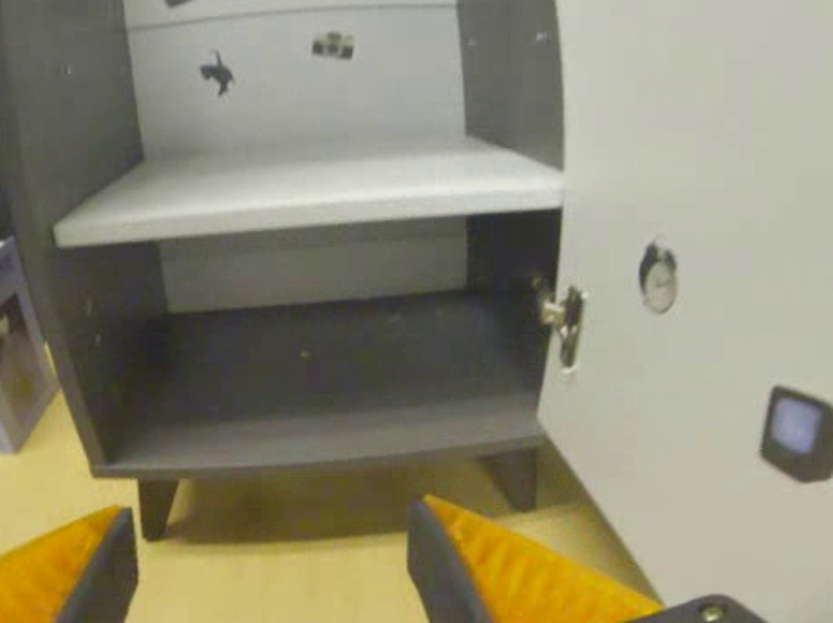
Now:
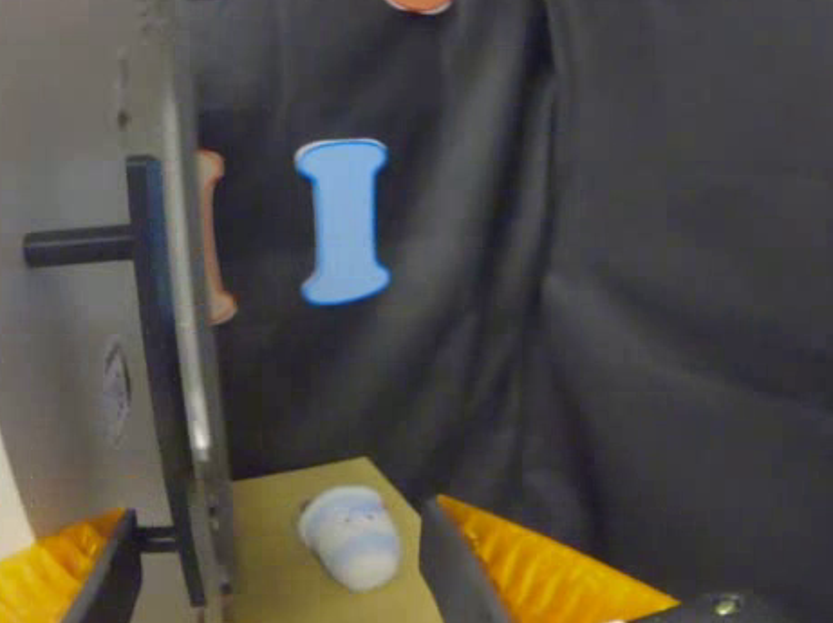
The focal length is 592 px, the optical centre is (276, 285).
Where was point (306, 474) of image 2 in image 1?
hidden
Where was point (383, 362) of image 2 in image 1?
hidden
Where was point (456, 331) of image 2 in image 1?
hidden
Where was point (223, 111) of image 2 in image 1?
out of view
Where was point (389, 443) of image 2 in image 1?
hidden
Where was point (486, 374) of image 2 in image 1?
hidden
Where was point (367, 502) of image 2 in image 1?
hidden
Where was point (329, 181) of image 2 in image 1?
out of view
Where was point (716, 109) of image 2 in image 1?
out of view
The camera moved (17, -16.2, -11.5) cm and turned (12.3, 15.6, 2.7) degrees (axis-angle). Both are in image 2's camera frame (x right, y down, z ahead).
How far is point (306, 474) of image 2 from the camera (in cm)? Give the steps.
Match in image 1: hidden, so can't triangulate
Depth by eye ≈ 93.5 cm
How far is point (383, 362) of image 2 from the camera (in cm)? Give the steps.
Match in image 1: hidden, so can't triangulate
Depth by eye ≈ 89.8 cm
